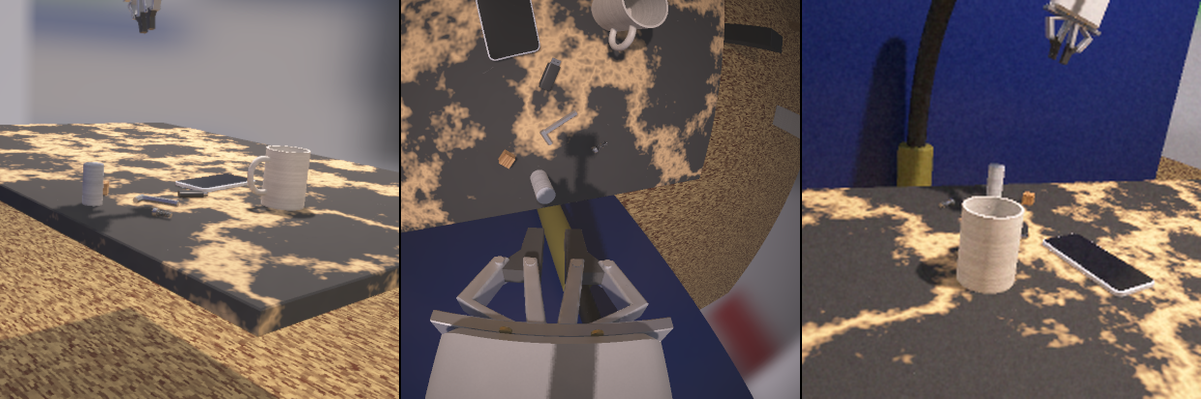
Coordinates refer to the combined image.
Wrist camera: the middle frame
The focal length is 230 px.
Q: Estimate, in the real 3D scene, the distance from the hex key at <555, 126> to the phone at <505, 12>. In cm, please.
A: 19.4 centimetres
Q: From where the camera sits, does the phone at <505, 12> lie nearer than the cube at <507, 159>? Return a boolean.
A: true
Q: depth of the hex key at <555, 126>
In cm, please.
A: 35.1 centimetres
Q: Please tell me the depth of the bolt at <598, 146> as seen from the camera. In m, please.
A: 0.404 metres
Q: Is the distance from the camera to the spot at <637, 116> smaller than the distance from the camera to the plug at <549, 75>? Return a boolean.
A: false
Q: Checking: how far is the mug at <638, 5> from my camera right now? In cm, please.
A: 26.8 centimetres
